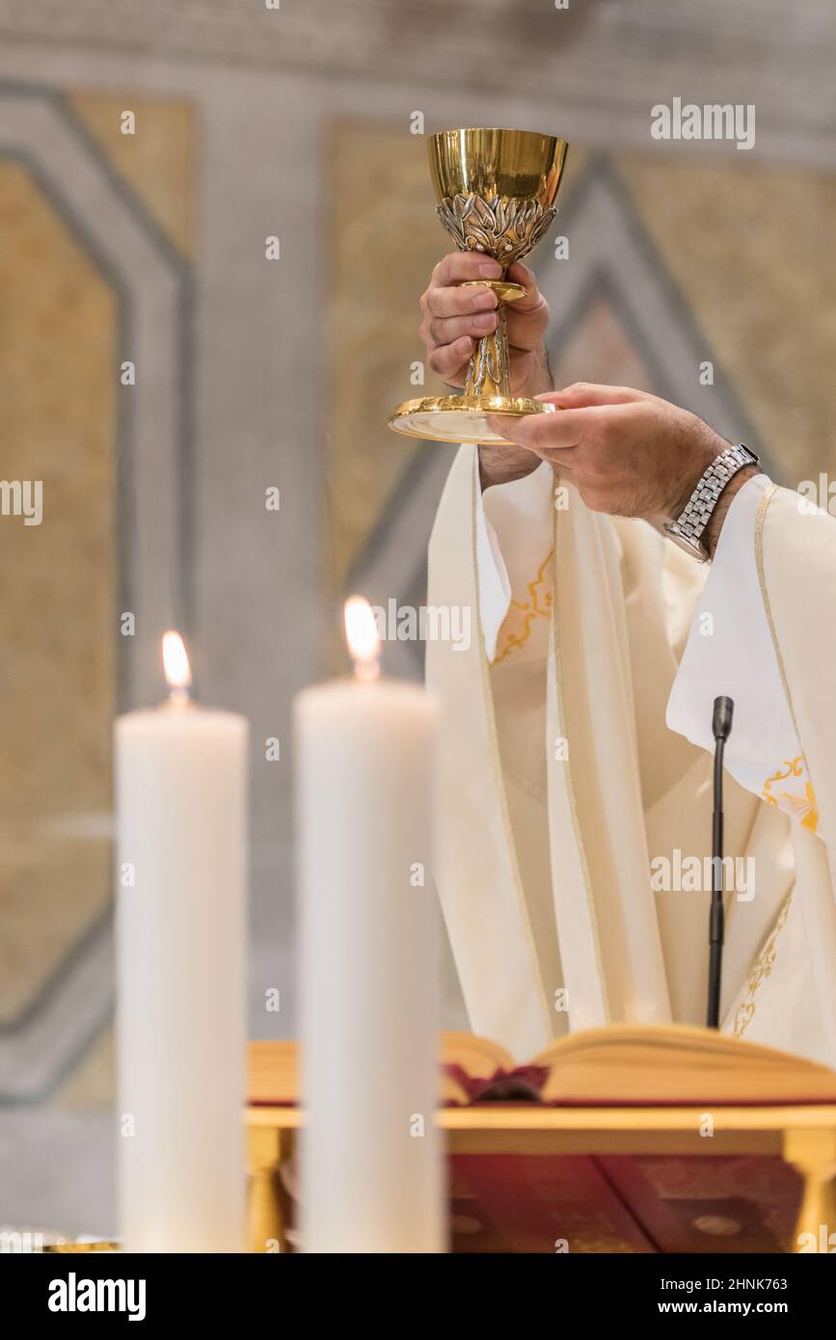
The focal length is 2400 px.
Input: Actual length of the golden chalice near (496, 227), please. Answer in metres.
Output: 0.21 m
